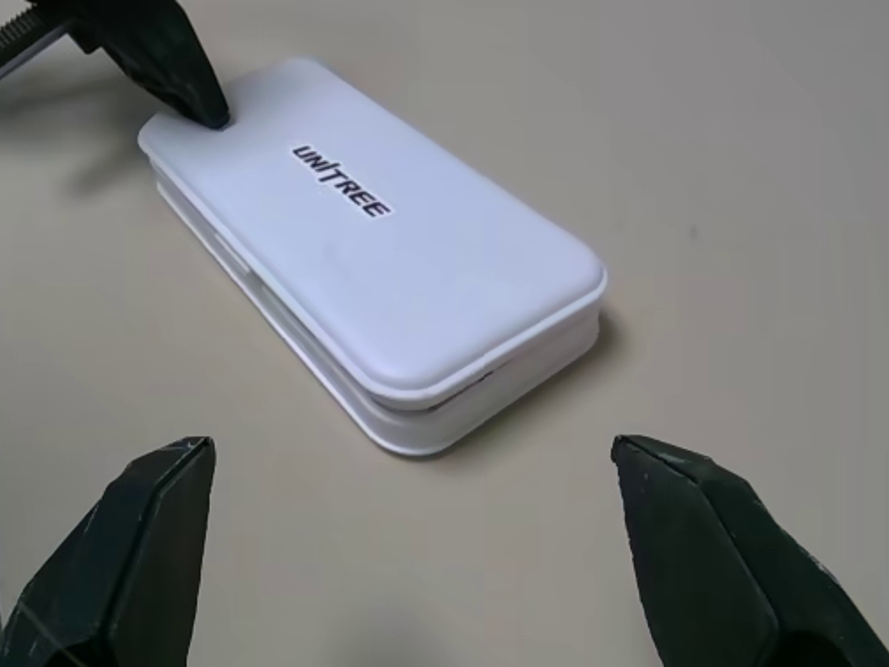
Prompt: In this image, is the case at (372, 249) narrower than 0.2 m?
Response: Yes.

